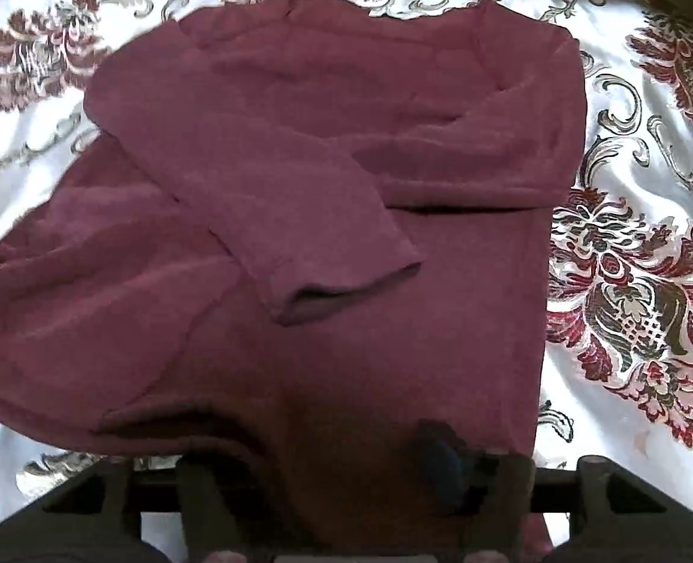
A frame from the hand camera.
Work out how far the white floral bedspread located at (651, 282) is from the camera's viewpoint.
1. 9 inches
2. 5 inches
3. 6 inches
1
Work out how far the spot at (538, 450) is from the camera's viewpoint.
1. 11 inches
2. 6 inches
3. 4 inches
2
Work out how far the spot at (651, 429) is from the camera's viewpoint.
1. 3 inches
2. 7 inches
2
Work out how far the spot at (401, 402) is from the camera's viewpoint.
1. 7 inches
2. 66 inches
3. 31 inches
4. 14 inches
1
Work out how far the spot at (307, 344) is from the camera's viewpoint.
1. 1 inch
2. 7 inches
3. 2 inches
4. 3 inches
2
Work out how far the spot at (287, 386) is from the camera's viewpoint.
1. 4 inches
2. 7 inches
2
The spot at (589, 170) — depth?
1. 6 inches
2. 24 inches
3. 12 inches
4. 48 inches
3
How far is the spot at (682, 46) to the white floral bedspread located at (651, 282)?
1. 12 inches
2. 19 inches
1
